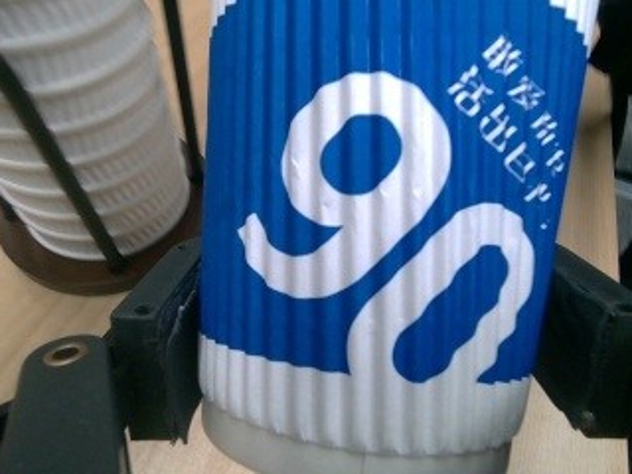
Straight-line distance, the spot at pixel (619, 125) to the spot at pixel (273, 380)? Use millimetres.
389 mm
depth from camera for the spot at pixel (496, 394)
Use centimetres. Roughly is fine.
6 cm
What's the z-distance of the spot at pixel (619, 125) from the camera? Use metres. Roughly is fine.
0.34 m
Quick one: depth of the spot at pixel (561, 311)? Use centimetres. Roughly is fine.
7 cm
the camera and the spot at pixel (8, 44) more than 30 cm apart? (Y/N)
N
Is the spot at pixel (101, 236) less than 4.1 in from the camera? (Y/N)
N
